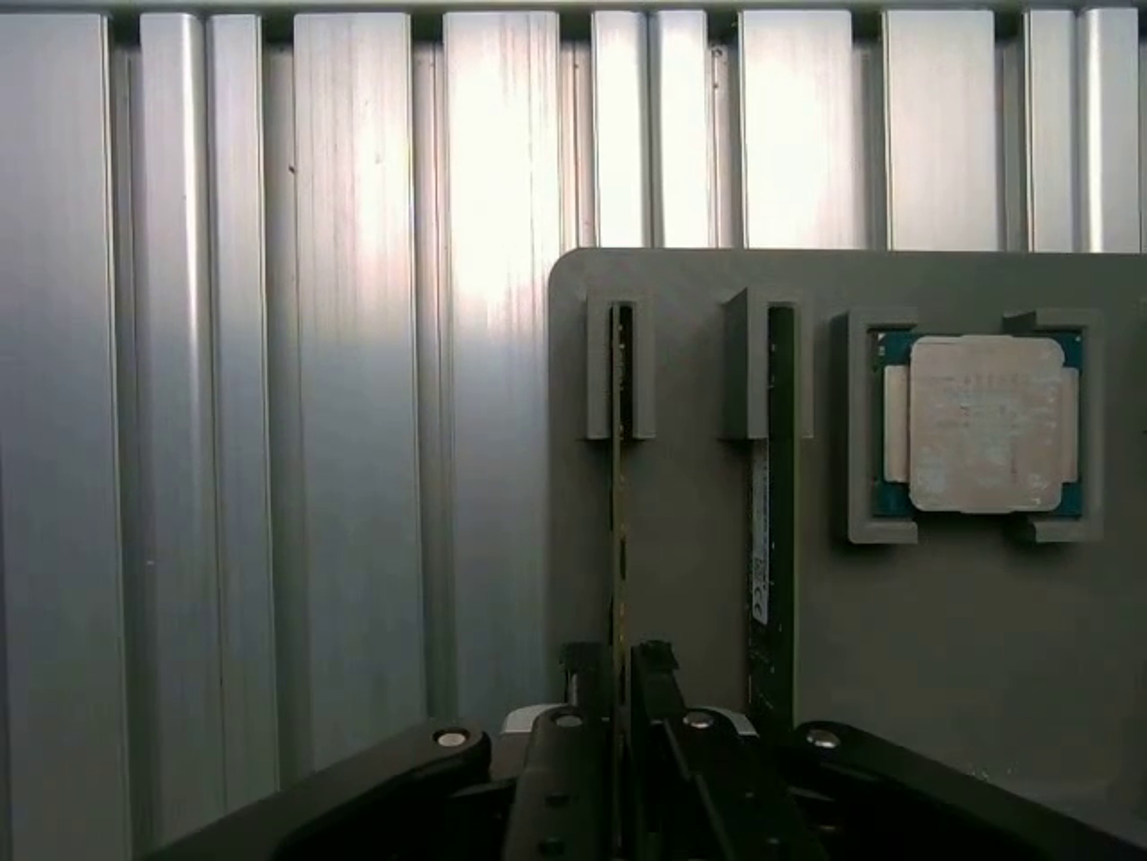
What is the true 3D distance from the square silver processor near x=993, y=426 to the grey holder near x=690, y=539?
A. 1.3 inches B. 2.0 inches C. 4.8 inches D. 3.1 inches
D.

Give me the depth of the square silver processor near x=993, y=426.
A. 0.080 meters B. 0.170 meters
B.

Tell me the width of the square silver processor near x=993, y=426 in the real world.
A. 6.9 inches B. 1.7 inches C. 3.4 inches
B.

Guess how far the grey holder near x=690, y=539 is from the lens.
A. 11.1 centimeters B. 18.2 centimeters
B.

